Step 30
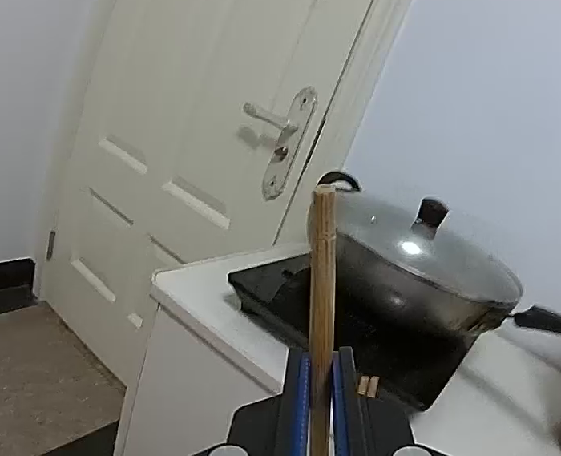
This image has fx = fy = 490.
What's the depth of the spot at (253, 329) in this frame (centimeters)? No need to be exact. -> Approximately 57 cm.
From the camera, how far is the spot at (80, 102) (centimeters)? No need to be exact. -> Approximately 143 cm.
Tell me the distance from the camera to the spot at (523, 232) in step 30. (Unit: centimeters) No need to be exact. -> Approximately 79 cm.
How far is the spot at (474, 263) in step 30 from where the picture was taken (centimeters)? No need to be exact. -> Approximately 66 cm.
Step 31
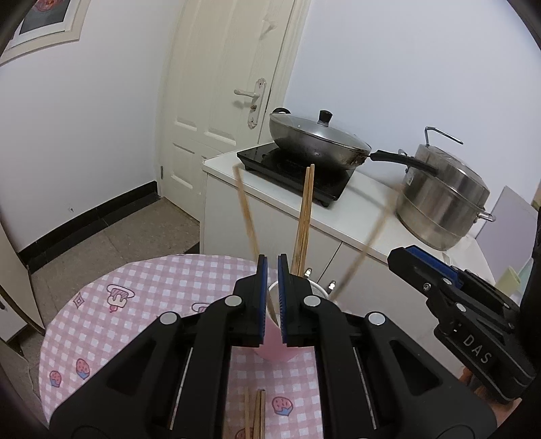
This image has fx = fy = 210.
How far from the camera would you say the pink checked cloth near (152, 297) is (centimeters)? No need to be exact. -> Approximately 26 cm.
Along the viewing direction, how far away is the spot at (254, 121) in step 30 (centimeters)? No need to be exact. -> Approximately 108 cm.
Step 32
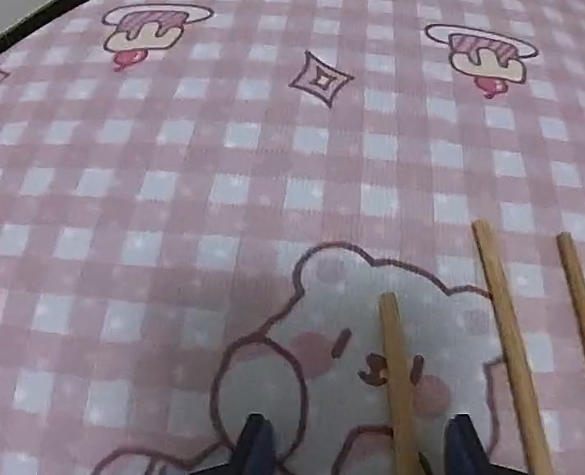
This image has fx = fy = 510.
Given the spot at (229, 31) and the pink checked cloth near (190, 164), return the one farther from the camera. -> The spot at (229, 31).
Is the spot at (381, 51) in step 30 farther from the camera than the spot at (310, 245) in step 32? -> Yes.
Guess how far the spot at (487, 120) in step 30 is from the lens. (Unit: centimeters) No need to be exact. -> Approximately 81 cm.
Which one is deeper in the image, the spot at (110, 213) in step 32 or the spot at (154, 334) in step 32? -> The spot at (110, 213) in step 32.
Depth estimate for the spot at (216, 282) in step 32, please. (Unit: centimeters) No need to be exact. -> Approximately 15 cm.
